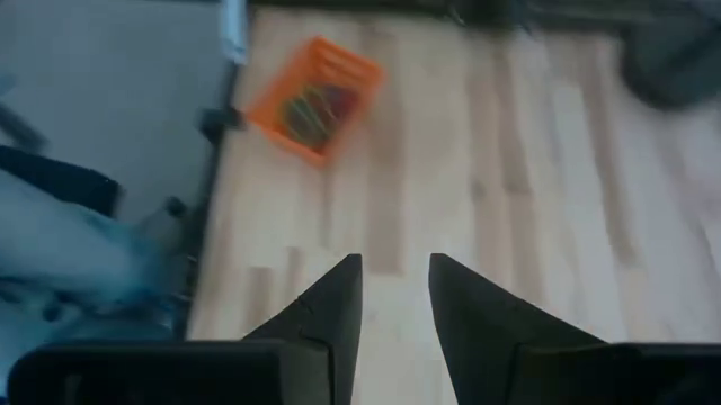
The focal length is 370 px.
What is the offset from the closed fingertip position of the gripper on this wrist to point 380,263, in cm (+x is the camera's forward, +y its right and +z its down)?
(31.3, 1.1, 4.9)

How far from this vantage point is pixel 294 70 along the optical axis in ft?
1.550

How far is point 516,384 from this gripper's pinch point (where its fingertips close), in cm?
5.3

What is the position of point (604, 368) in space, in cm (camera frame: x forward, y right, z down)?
(4.1, 2.7, 1.8)

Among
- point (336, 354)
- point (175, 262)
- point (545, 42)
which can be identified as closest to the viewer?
point (336, 354)

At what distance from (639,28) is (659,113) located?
12.2cm

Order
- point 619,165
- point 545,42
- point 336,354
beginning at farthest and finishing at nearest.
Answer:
point 545,42 > point 619,165 > point 336,354

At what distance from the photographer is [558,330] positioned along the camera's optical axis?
0.206 ft

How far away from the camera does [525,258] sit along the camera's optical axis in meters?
0.434

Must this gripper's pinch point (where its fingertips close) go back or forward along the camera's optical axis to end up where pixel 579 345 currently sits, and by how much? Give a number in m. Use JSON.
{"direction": "back", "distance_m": 0.052}

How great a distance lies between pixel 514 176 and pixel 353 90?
23.4cm

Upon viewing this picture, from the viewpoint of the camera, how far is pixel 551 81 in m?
0.516

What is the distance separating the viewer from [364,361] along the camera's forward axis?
389mm

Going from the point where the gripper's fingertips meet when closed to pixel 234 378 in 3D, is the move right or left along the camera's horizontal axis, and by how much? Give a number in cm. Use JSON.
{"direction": "left", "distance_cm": 2.3}

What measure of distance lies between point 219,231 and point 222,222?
0.44 inches

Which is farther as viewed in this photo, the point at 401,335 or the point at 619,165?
the point at 619,165

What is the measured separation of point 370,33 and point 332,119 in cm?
16.1

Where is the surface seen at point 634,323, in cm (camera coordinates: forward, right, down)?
(41.8, 31.5, 13.6)

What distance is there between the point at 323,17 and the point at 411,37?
5.14 inches

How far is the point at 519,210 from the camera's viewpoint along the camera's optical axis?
1.483 ft

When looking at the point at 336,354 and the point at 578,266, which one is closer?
the point at 336,354

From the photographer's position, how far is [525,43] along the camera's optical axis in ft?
1.750

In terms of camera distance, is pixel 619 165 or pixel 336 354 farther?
pixel 619 165

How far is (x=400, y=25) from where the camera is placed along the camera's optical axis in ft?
1.741

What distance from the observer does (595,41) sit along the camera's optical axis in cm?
54.3

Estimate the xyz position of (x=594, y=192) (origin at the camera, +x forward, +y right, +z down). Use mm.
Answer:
(466, 298, -16)

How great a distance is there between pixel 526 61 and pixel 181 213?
0.505m
